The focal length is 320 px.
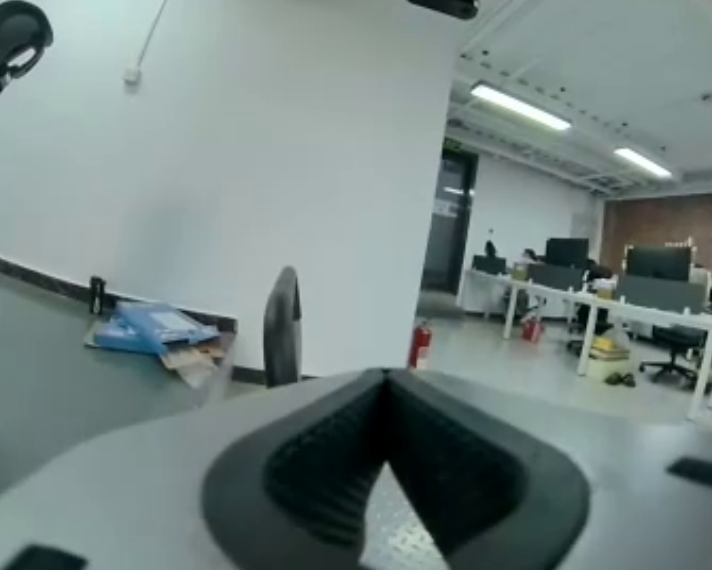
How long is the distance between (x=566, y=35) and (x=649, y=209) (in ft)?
13.316

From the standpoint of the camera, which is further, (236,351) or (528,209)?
(528,209)

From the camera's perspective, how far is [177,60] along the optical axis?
1404mm

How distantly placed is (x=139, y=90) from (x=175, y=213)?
2.396 ft

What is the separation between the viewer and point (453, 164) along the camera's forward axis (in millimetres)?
4522

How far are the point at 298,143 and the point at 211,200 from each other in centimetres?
56.4

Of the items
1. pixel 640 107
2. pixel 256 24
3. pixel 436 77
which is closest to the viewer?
pixel 256 24

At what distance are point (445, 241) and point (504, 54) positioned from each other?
2.917 metres

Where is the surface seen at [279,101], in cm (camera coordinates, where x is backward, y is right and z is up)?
(-156.8, -44.8, 99.4)

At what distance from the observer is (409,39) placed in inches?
63.99

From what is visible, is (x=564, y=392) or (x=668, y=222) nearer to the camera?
(x=564, y=392)

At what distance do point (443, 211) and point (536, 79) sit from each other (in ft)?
8.020

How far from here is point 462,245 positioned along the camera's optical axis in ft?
15.441

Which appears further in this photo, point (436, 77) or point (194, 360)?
point (436, 77)

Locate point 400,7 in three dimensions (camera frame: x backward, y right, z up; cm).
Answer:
(-156.3, 25.3, 177.0)

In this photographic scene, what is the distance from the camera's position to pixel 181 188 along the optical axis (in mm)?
1567

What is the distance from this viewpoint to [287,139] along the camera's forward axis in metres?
1.624

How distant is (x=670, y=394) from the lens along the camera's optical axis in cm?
201.4

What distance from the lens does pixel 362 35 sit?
5.131 feet

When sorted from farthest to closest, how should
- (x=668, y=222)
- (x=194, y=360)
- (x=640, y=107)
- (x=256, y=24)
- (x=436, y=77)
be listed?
(x=668, y=222)
(x=640, y=107)
(x=436, y=77)
(x=256, y=24)
(x=194, y=360)

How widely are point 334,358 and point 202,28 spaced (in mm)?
2064

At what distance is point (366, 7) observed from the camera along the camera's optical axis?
1526mm

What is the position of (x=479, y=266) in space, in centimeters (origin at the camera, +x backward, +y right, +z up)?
(-435.5, 174.1, 21.7)
